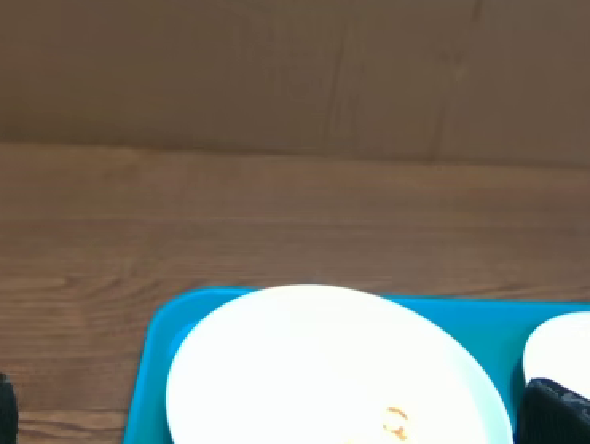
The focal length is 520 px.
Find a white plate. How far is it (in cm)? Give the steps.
Pixel: (322, 384)
Endpoints: (166, 394), (498, 394)
Size in pixels = 498 − 166 = 332 px
True size ≈ 18.3 cm
Distance from the camera = focal length × true size / size in pixels = 520 × 18.3 / 332 = 28.7 cm
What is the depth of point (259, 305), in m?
0.342
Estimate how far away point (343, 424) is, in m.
0.286
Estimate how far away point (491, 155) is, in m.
0.656
